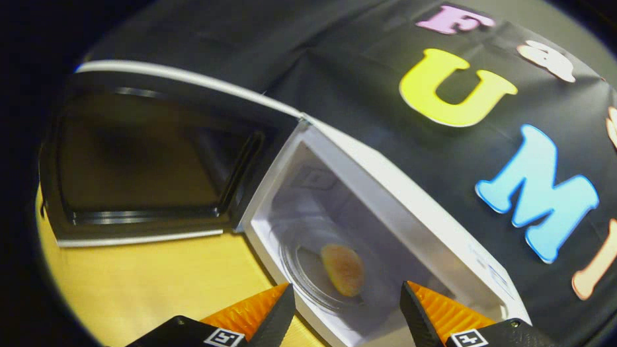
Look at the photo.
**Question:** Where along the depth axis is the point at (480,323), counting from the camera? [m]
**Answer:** I'd estimate 0.052 meters.

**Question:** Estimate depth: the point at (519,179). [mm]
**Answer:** I'd estimate 346 millimeters.

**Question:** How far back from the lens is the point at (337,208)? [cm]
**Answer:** The depth is 48.5 centimeters.

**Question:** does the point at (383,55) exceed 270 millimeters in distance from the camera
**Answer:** Yes.

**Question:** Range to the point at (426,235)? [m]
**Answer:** Depth: 0.152 meters.

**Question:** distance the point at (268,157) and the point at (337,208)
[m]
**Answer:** Roughly 0.260 meters in a straight line.

